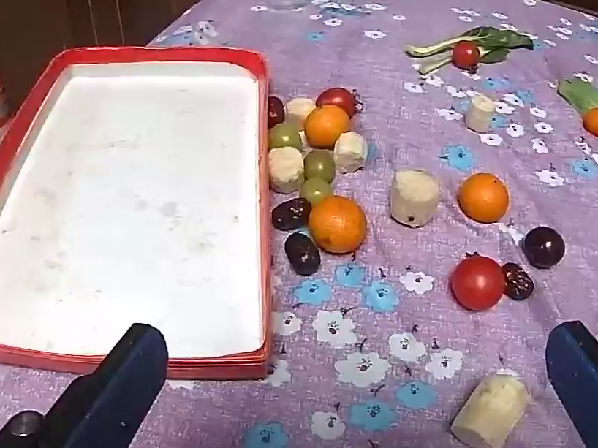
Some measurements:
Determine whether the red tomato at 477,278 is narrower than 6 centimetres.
yes

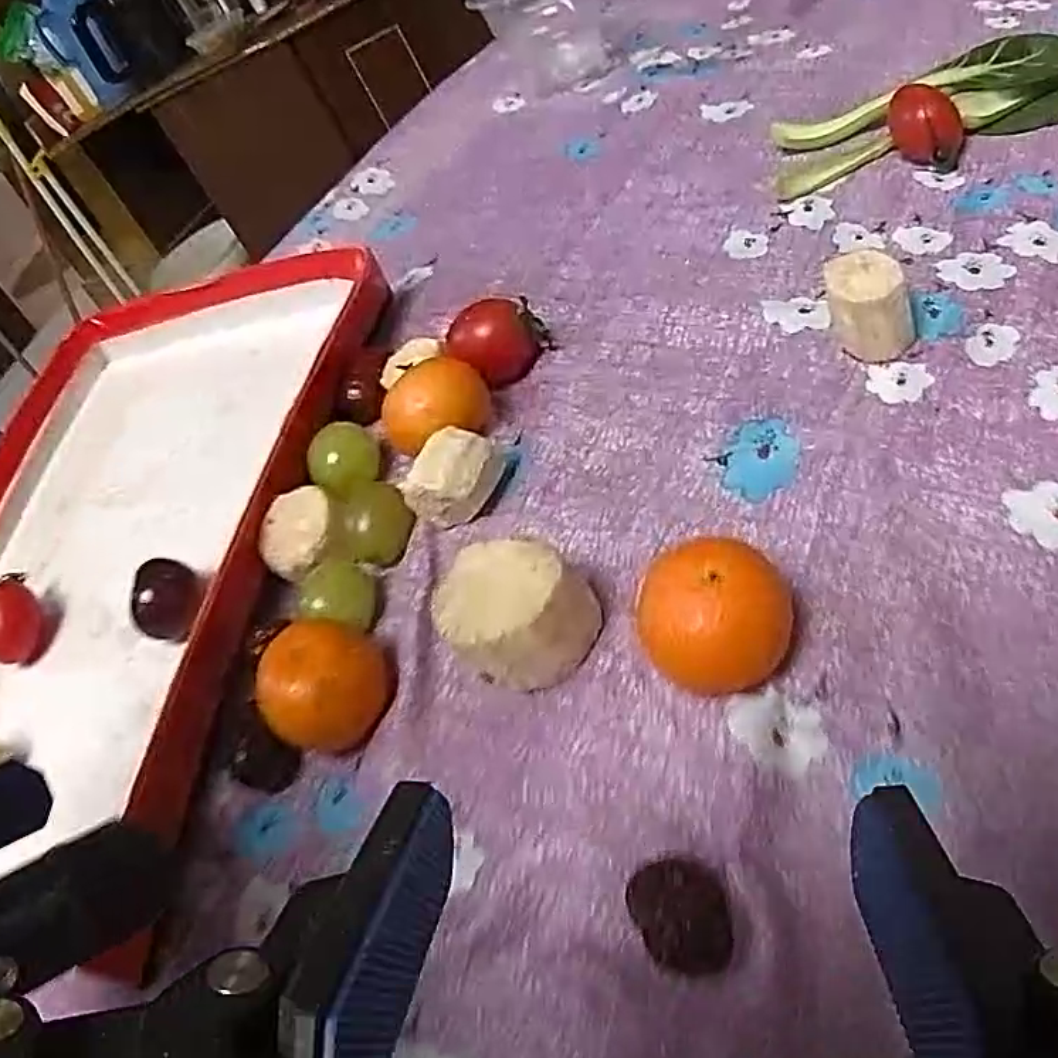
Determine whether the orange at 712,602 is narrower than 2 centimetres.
no

